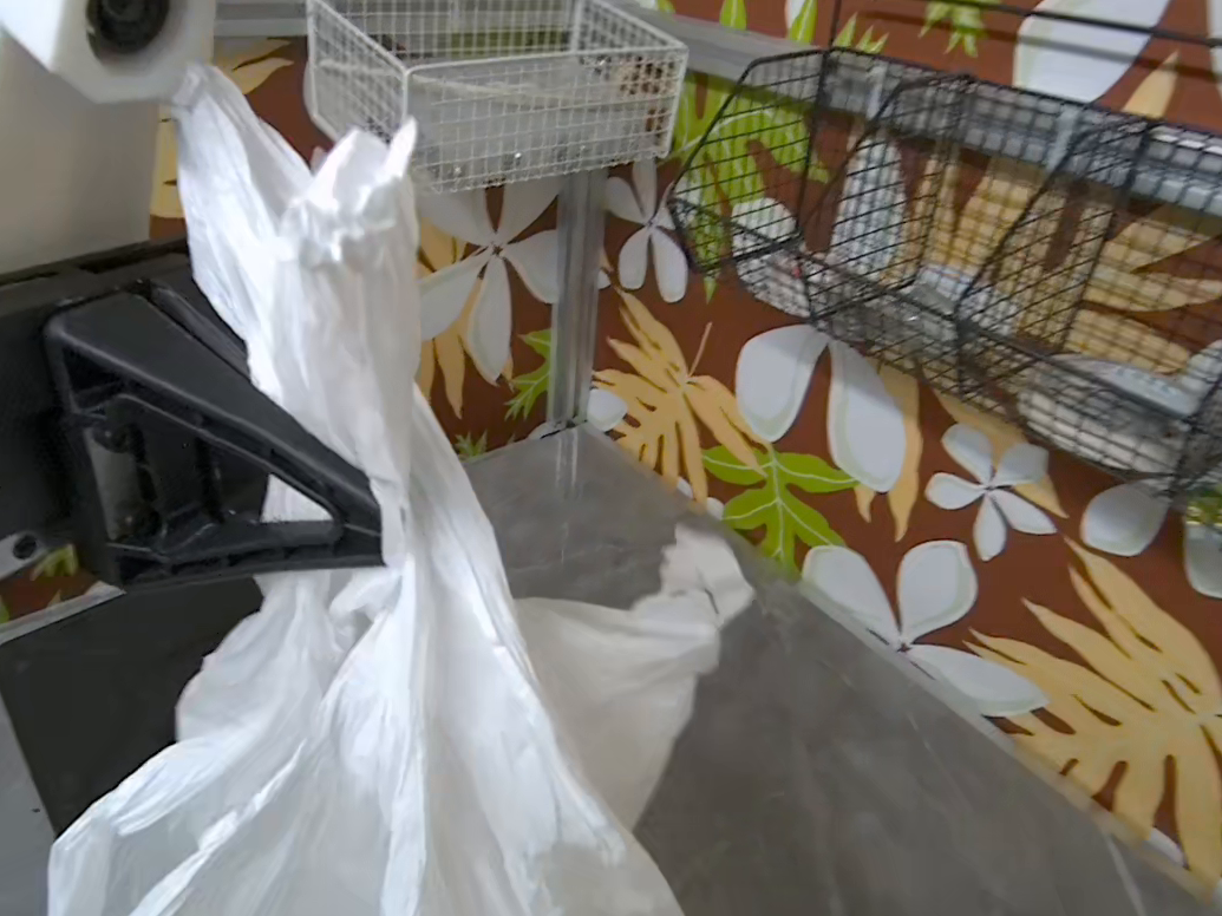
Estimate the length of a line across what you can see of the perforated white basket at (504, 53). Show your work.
Actual size ≈ 29.4 cm
Edges: (309, 44), (671, 124)
Size in pixels = √((671 − 309)² + (124 − 44)²) = 371 px
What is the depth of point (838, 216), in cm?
62.2
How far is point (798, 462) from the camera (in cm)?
74.4
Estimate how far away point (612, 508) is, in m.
0.83
